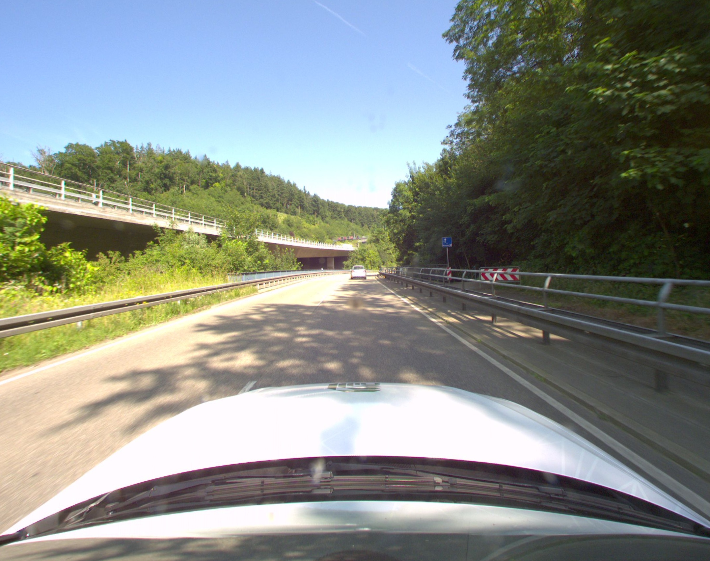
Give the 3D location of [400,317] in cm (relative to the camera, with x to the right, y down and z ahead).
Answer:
(130, 102, 919)

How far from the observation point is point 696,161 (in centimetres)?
506

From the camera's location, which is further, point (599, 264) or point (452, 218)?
point (452, 218)

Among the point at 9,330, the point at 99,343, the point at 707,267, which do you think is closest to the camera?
the point at 9,330

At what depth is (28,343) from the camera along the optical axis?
5.49 m

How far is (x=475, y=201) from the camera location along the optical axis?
16806 millimetres

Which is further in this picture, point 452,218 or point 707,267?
point 452,218

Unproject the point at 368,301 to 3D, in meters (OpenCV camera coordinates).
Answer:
(0.53, 0.83, 13.09)

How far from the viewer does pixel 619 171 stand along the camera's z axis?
6271mm

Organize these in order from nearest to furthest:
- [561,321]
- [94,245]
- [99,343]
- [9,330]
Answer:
[561,321] < [9,330] < [99,343] < [94,245]

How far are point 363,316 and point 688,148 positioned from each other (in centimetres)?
750

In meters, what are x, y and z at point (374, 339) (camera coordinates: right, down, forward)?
(0.39, 1.16, 6.48)

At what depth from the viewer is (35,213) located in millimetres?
8906

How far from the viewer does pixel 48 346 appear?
18.3ft

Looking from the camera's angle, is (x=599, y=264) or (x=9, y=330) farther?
(x=599, y=264)

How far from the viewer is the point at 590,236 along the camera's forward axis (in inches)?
403

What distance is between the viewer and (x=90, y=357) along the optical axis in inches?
215

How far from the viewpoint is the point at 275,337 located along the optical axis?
6.75 m

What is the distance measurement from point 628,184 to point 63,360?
10559 mm

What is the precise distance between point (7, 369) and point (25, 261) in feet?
19.9

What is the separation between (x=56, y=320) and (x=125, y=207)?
17.9 meters

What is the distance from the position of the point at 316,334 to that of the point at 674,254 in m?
8.92

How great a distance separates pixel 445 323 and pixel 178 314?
7.70 m
